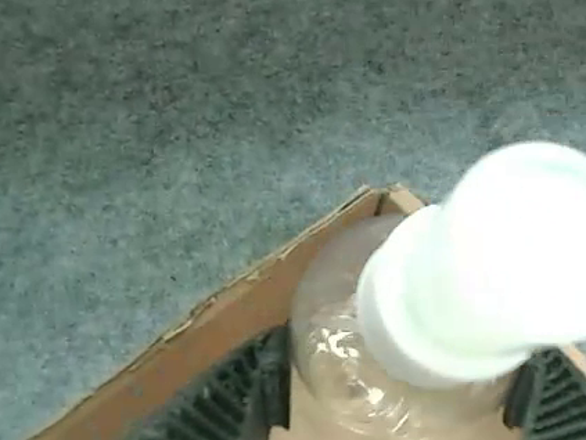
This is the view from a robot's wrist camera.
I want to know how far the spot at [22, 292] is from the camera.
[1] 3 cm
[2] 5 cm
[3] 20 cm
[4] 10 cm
[3] 20 cm

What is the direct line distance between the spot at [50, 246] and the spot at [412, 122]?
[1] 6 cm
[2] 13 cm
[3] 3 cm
[2] 13 cm

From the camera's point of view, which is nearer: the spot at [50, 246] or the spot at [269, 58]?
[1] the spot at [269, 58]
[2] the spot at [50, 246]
[2] the spot at [50, 246]

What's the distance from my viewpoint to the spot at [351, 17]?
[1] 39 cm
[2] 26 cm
[2] 26 cm

